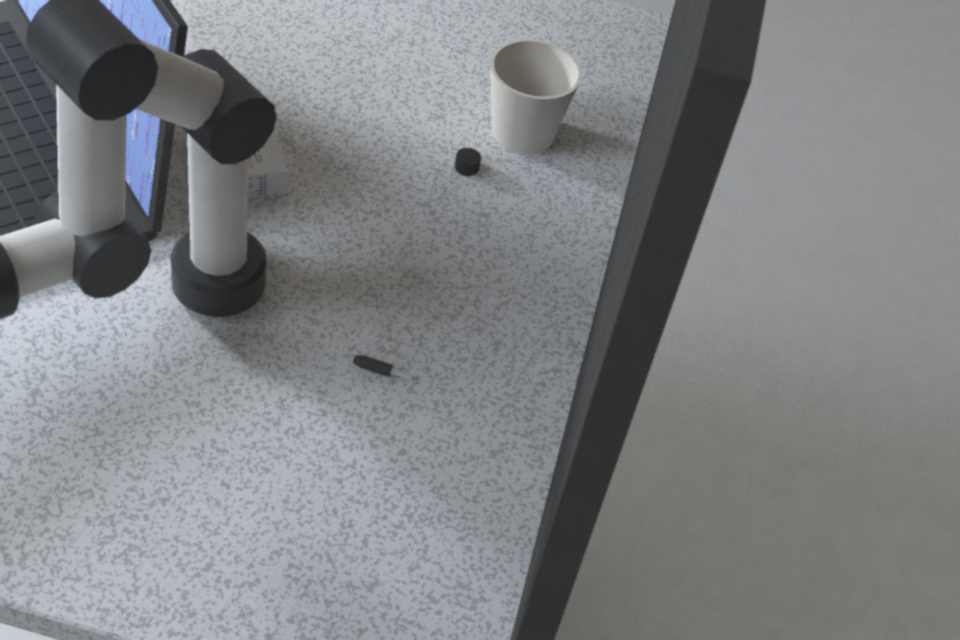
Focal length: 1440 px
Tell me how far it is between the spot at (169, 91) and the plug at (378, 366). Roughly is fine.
roughly 0.3 metres

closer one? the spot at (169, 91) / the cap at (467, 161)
The spot at (169, 91) is in front.

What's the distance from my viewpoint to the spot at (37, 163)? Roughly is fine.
Depth: 1.2 metres.

